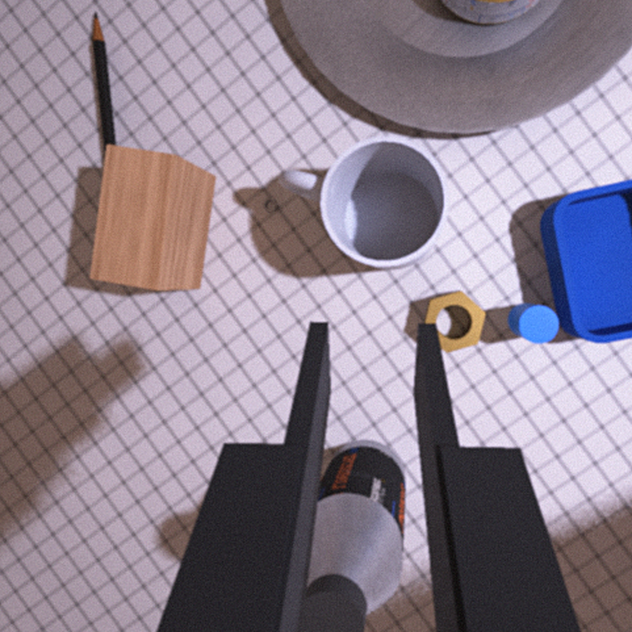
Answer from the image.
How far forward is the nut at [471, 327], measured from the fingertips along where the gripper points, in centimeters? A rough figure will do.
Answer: around 18 cm
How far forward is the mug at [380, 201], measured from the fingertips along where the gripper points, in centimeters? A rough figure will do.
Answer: around 24 cm
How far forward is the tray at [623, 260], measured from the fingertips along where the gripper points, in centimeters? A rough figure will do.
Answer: around 21 cm
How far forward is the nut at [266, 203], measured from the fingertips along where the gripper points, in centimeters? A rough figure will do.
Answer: around 24 cm
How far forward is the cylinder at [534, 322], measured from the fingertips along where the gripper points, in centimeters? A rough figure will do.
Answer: around 16 cm
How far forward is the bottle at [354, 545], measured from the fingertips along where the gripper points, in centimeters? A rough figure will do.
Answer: around 4 cm
